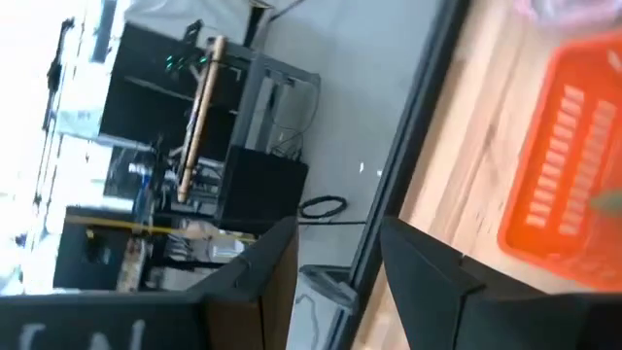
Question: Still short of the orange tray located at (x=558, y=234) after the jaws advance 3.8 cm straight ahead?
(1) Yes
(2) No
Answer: 1

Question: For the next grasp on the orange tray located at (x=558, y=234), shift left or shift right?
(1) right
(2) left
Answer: 1

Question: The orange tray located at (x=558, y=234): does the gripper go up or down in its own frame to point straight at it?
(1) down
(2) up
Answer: 1

